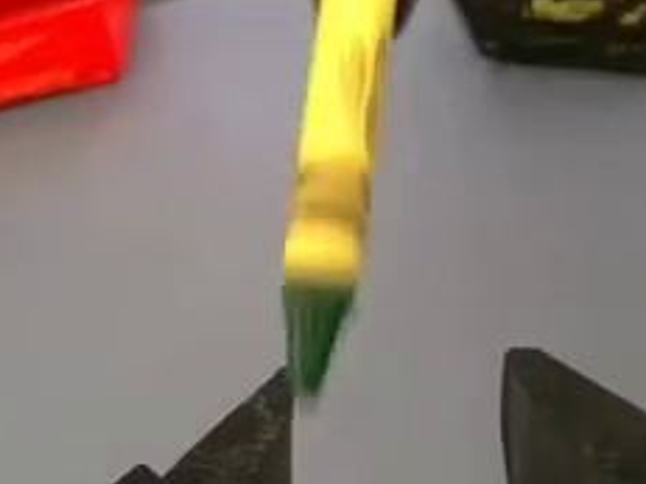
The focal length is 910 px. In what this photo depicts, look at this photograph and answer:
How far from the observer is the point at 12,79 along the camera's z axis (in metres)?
0.475

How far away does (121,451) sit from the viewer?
317 millimetres

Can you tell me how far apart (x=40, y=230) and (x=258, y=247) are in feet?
0.365

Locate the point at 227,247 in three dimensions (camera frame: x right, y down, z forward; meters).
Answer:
(-0.040, 0.002, 0.377)

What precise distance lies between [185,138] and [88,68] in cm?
8.1

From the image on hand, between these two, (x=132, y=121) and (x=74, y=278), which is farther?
(x=132, y=121)

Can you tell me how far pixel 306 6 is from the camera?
1.616 feet

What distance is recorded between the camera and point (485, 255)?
1.119 ft

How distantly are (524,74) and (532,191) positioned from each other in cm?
7.5

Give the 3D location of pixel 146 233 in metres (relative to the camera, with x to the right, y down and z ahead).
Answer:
(-0.077, -0.004, 0.394)

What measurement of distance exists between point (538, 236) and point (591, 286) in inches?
1.21

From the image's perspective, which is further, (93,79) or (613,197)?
(93,79)

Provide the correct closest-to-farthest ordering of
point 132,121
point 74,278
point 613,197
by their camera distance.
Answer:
point 613,197, point 74,278, point 132,121

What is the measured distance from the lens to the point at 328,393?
1.031 ft

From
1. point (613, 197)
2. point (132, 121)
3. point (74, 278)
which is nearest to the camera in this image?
point (613, 197)

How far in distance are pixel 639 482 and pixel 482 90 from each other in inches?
13.81

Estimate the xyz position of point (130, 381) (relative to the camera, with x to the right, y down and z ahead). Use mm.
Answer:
(-73, 52, 338)

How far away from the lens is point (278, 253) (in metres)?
0.367

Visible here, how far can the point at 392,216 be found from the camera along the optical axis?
36.6 cm

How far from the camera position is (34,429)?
1.092 feet

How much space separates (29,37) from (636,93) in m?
0.294

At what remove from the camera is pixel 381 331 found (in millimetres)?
328
